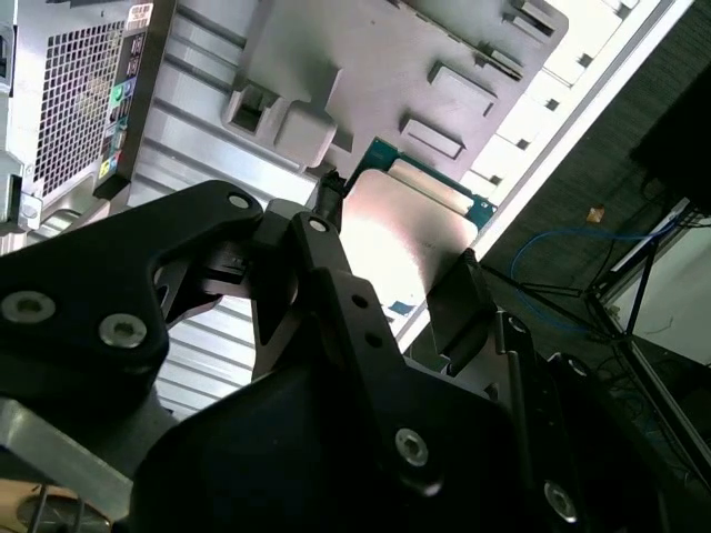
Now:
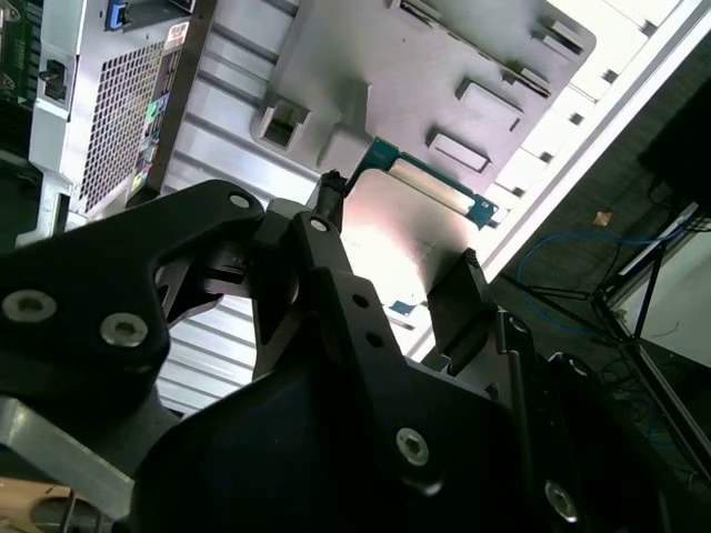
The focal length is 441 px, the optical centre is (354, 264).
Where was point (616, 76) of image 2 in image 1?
[590, 60]
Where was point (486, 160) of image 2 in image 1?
[460, 146]
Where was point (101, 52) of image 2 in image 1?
[45, 25]
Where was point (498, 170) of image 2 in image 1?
[473, 157]
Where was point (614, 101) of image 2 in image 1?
[589, 86]
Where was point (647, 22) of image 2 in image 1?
[621, 5]
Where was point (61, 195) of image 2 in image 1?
[13, 177]
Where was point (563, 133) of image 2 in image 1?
[539, 119]
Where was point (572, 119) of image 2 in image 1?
[548, 105]
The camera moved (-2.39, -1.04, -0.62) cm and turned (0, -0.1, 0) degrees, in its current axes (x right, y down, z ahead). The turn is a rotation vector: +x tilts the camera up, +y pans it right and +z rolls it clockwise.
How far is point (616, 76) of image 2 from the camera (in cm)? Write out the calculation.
In image 1: (590, 60)
Lens distortion: small
Without the rotation = (590, 60) rotated by (0, 0.1, 0) degrees = (591, 60)
Shift in x = 591 - 616 = -25 px
Pixels from centre = 591 - 354 = 237 px
Depth = (focal length * move right - pixels from centre * move ahead) / shift = (441 * (-2.39) - 237 * (-0.62)) / (-25) = (-1053.99 - (-146.94)) / (-25) = -907.05 / (-25) = 36.3 cm
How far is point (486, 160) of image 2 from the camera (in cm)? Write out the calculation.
In image 1: (460, 146)
Lens distortion: small
Without the rotation = (460, 146) rotated by (0, 0.1, 0) degrees = (461, 146)
Shift in x = 461 - 486 = -25 px
Pixels from centre = 461 - 354 = 107 px
Depth = (focal length * move right - pixels from centre * move ahead) / shift = (441 * (-2.39) - 107 * (-0.62)) / (-25) = (-1053.99 - (-66.34)) / (-25) = -987.65 / (-25) = 39.5 cm
